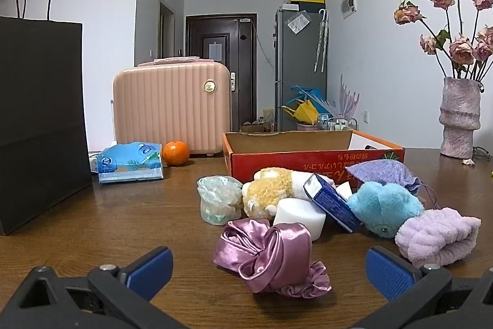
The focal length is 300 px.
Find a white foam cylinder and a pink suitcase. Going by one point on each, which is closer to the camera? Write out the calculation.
White foam cylinder: pixel (291, 210), depth ≈ 34.7 cm
Pink suitcase: pixel (163, 100), depth ≈ 69.6 cm
Comparison: 34.7 < 69.6
Closer to the camera: white foam cylinder
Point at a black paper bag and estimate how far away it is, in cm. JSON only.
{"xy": [19, 123], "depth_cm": 34.0}
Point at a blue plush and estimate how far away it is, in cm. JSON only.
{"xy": [379, 206], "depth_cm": 32.7}
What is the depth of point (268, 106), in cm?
503.6
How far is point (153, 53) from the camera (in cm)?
314.4
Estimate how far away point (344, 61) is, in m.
2.56
